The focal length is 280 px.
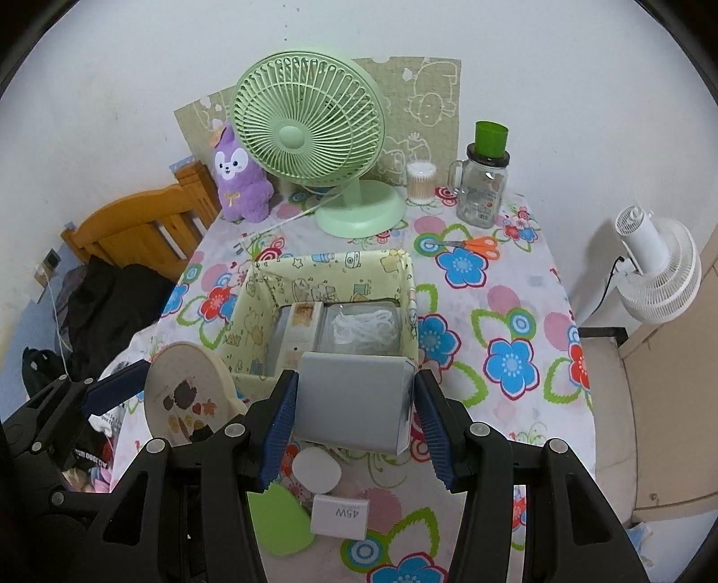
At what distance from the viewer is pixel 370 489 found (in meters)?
0.25

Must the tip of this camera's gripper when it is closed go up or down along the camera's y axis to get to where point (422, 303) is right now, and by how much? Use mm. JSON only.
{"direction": "up", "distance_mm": 41}

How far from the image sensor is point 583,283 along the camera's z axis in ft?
2.29

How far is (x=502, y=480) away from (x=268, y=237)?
0.53 metres

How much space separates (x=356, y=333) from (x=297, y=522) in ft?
0.78

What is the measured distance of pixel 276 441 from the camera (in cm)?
8.1

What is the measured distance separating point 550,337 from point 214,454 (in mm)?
401

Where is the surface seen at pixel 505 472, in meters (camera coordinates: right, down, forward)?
(0.039, 0.043, 0.055)

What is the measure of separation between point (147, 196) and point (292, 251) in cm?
51.1

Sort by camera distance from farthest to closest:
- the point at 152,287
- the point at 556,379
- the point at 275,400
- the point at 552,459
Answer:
1. the point at 152,287
2. the point at 556,379
3. the point at 275,400
4. the point at 552,459

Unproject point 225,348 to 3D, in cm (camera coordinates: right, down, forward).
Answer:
(-13.7, 4.3, 26.4)

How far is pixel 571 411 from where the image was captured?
254 mm

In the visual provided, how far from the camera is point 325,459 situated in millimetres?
264

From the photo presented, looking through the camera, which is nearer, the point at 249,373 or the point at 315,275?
the point at 249,373

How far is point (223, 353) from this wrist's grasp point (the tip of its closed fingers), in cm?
19.0

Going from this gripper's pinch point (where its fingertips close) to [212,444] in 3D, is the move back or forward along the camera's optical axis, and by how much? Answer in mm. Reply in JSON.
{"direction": "back", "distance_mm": 63}

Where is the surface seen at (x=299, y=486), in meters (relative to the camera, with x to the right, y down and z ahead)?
(-0.065, 0.203, 0.260)

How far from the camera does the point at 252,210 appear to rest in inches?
20.48

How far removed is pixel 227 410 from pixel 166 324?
415 mm

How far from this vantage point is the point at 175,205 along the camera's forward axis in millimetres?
582

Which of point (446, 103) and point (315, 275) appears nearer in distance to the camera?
point (315, 275)

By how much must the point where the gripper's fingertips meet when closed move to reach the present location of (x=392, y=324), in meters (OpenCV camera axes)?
(0.042, -0.015, 0.203)

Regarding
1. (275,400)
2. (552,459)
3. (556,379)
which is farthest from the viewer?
(556,379)

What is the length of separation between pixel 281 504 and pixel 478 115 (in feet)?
2.23

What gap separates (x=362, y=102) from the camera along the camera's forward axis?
0.25 metres

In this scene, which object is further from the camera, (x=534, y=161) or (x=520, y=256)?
(x=534, y=161)

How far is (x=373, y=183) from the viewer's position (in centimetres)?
52.6
